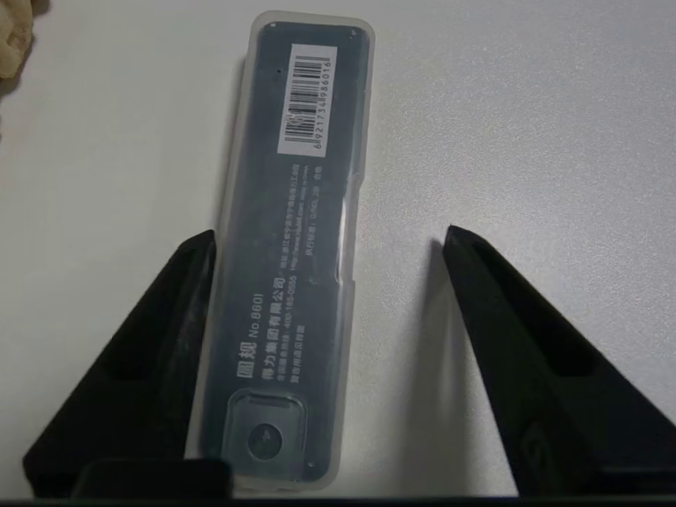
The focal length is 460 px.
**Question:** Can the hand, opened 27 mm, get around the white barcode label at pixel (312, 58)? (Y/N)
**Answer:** Y

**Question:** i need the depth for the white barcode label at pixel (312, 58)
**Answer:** Around 0.124 m.

